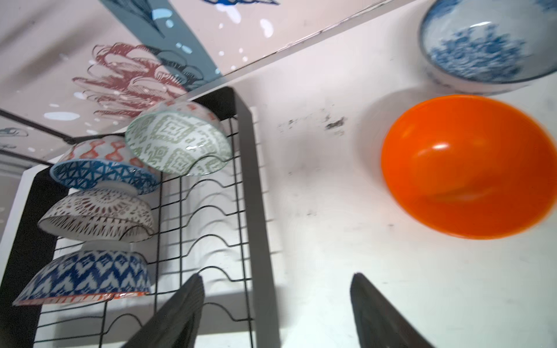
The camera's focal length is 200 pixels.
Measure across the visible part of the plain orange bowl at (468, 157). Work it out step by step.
True size ≈ 11.2 cm
Edges: (469, 95), (469, 238)
Size in pixels = 238 - 95 = 143 px
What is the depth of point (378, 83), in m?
0.26
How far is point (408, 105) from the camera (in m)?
0.24
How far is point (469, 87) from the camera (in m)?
0.18
